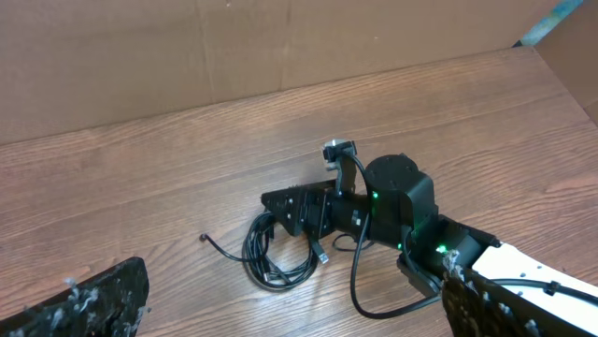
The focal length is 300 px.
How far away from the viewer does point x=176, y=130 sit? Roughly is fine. It's about 23 in away.
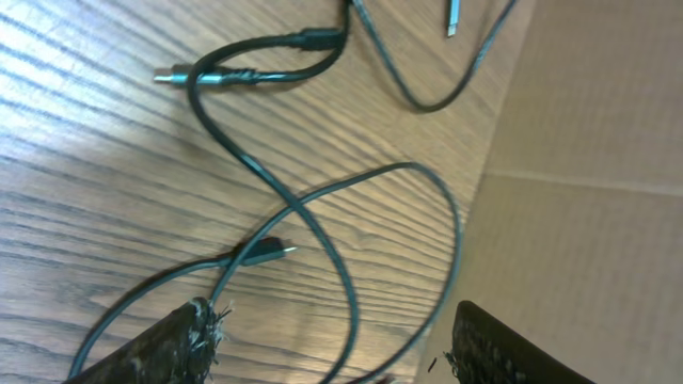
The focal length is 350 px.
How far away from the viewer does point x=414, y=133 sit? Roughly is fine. It's about 10 in away.
